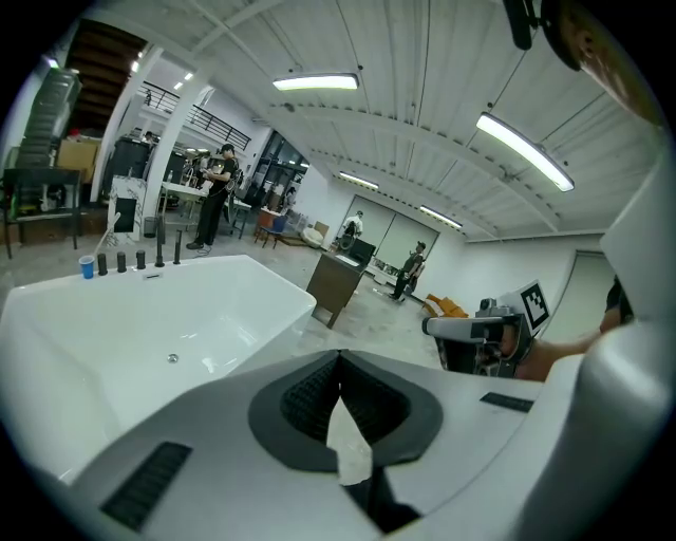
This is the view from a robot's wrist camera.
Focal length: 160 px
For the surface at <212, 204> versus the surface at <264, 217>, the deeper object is the surface at <264, 217>.
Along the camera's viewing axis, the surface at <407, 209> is 4.5 metres out.
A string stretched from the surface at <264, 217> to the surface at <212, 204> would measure 1.7 metres.
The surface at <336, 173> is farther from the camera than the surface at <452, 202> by 1.4 metres.
